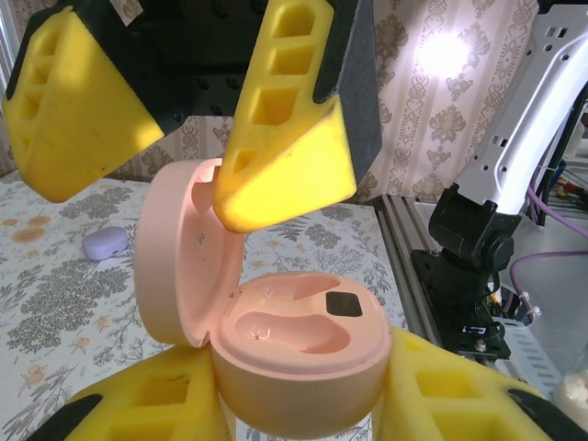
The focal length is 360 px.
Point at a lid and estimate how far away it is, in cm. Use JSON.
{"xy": [188, 259], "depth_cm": 6.8}
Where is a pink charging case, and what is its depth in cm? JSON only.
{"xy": [300, 342], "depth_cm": 7.6}
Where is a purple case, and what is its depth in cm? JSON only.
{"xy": [107, 243], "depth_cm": 47.8}
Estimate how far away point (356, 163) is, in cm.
9.7
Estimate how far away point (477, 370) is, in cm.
6.8
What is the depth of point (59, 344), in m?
0.359
